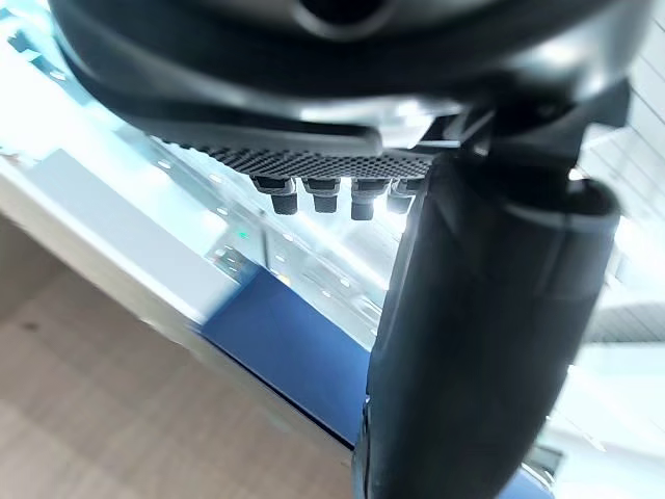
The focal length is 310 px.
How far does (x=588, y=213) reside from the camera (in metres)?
0.045

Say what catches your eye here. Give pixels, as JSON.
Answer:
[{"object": "blue folder", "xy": [286, 343]}]

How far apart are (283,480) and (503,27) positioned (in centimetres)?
64.1

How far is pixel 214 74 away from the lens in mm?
44

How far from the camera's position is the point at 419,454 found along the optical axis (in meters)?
0.058

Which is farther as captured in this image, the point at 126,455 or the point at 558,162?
the point at 126,455

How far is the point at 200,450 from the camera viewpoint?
0.502 m

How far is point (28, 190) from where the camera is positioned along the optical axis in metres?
0.189

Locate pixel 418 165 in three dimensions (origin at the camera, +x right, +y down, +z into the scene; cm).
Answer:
(1.7, -2.4, 7.4)

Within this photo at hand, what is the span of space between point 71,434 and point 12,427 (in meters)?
0.077

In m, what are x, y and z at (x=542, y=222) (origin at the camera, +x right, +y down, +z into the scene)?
(0.026, -0.006, 0.042)

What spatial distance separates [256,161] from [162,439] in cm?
57.9

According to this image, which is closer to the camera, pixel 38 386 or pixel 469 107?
pixel 469 107

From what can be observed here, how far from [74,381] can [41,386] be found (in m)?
0.043

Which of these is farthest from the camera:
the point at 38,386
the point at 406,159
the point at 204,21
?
the point at 38,386

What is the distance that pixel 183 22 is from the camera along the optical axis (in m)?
0.040

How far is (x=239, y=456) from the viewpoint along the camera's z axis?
1.691ft

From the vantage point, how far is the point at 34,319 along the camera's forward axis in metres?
0.479
